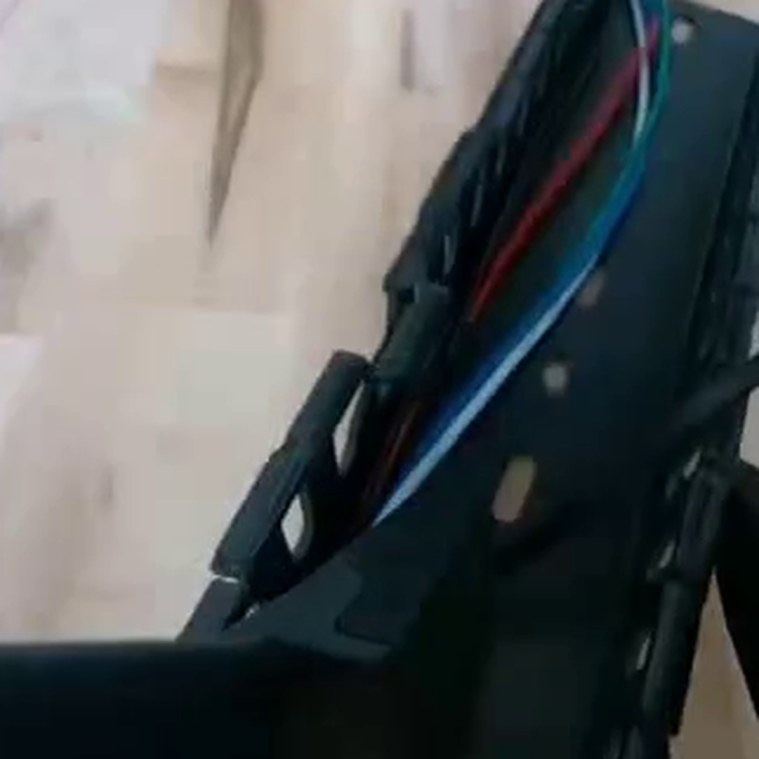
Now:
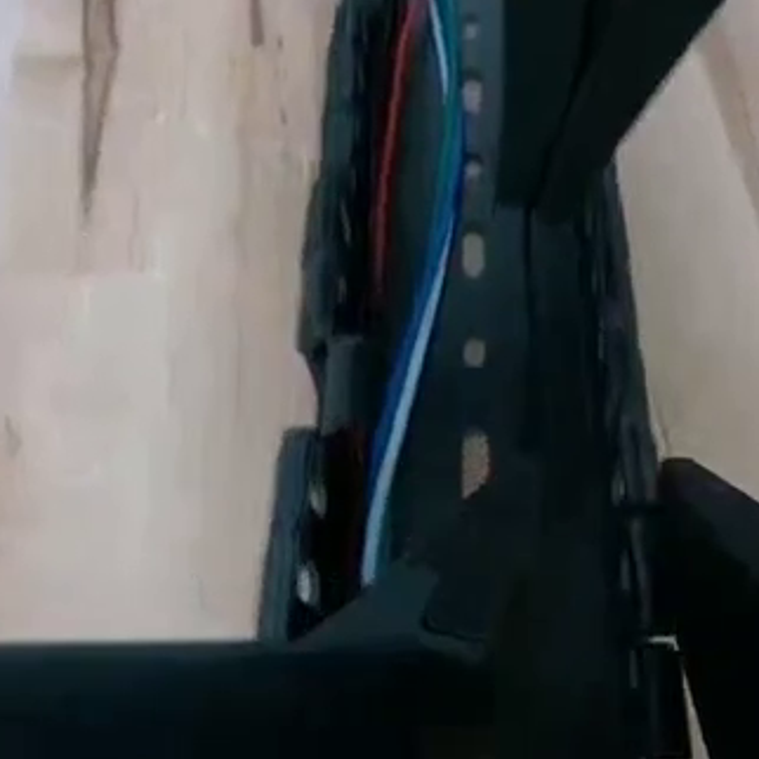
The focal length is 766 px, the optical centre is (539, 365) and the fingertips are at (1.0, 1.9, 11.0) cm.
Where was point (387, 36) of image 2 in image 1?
[581, 81]
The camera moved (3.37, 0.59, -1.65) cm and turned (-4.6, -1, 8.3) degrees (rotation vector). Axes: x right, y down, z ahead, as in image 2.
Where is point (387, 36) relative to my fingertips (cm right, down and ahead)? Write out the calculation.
In image 1: (581, 81)
Lens distortion: small
Corrected for the turn = (581, 81) rotated by (4.6, 1, -8.3) degrees = (549, 4)
Parallax in x = 549 - 387 = 162 px
Pixels from centre = 549 - 539 = 10 px
Depth = (focal length × move right - pixels from centre × move ahead) / parallax = (766 × 3.37 - 10 × (-1.65)) / 162 = (2581.42 - (-16.5)) / 162 = 2597.92 / 162 = 16.0 cm
Right of the camera = (x - centre x) × depth / focal length = (387 - 539) × 16.0 / 766 = -3.2 cm
Down from the camera = (y - centre y) × depth / focal length = (36 - 365) × 16.0 / 766 = -6.9 cm
From the fingertips = (right, down, depth) - fingertips = (-3.2, -6.9, 16.0) - (1.0, 1.9, 11.0) = (-4.2, -8.8, 5.0) cm
Is that point where the fingertips would close? no
